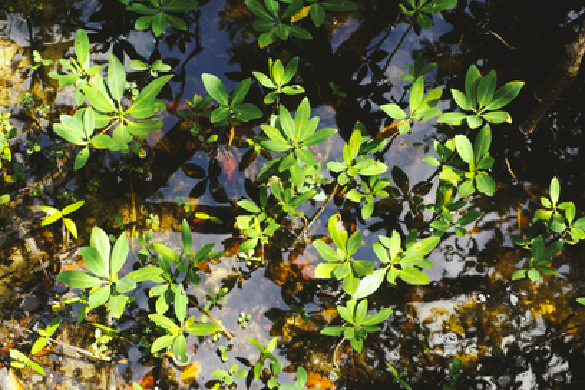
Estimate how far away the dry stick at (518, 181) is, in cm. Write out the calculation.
Edges: (504, 157), (535, 200)
Physical span ≈ 35.8 cm
Span in pixels = √((535 - 504)² + (200 - 157)²) = 53 px
Focal length ≈ 390 px
Depth = focal length · physical span / span in pixels = 390 · 35.8 / 53 = 263.4 cm
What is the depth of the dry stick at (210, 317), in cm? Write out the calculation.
Edges: (191, 298), (233, 340)
Physical span ≈ 37.1 cm
Span in pixels = √((233 - 191)² + (340 - 298)²) = 59 px
Depth = focal length · physical span / span in pixels = 390 · 37.1 / 59 = 245.2 cm
